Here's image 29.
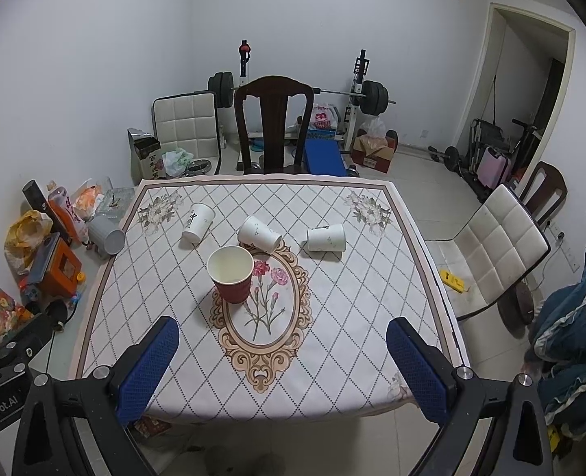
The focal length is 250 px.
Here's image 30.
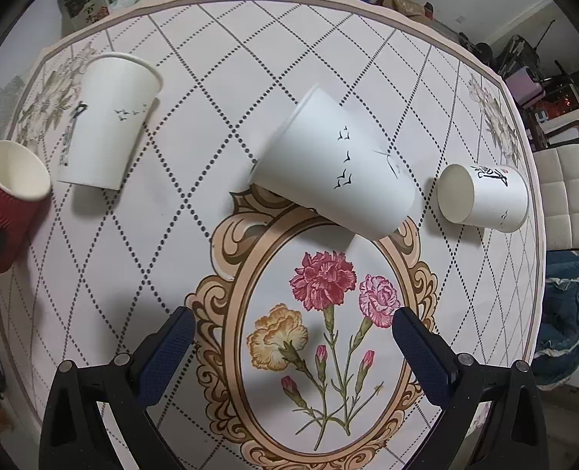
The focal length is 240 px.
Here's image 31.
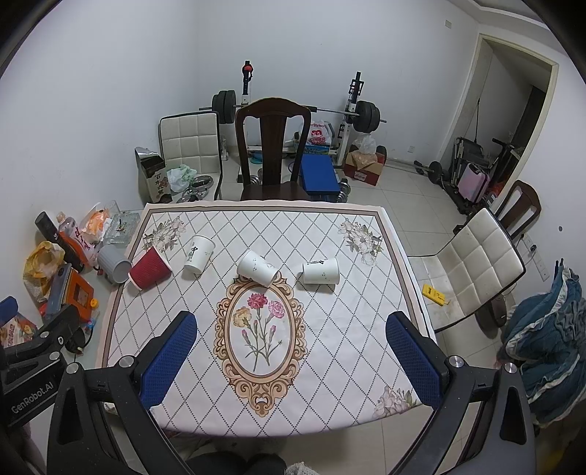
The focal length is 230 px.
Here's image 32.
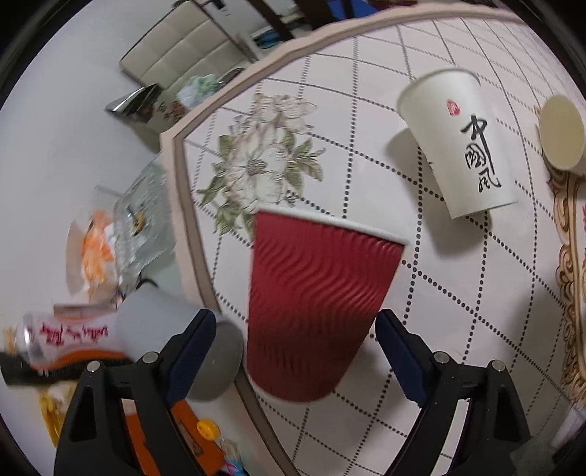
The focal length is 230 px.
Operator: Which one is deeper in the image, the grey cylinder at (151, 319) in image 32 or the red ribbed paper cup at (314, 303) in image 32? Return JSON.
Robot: {"estimate": "grey cylinder"}
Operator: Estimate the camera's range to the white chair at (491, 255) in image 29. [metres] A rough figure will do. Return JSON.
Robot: {"estimate_m": 0.9}
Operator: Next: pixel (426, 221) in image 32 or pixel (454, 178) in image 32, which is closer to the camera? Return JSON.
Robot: {"estimate": "pixel (454, 178) in image 32"}
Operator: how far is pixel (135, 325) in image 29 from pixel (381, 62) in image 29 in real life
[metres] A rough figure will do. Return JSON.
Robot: {"estimate_m": 2.7}
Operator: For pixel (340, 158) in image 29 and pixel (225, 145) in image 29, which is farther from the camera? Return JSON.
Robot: {"estimate": "pixel (225, 145) in image 29"}
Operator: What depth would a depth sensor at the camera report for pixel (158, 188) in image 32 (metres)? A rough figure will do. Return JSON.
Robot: {"estimate_m": 0.3}
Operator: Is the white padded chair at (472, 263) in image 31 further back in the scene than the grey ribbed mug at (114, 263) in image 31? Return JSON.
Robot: {"estimate": true}
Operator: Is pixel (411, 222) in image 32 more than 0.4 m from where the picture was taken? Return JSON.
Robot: {"estimate": false}
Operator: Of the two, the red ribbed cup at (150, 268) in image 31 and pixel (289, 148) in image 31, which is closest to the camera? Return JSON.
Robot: {"estimate": "red ribbed cup at (150, 268) in image 31"}
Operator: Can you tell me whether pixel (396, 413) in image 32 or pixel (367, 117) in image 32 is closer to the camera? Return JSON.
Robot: {"estimate": "pixel (396, 413) in image 32"}
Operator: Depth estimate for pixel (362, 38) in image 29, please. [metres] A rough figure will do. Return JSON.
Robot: {"estimate_m": 1.7}
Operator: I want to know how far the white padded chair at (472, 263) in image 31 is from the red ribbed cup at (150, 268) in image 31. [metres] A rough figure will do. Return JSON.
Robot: {"estimate_m": 1.3}
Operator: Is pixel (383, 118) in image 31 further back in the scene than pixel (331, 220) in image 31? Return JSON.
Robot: {"estimate": true}
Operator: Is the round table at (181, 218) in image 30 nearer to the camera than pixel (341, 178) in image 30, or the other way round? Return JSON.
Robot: {"estimate": "pixel (341, 178) in image 30"}
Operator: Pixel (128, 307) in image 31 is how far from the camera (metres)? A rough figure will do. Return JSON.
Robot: {"estimate_m": 0.5}
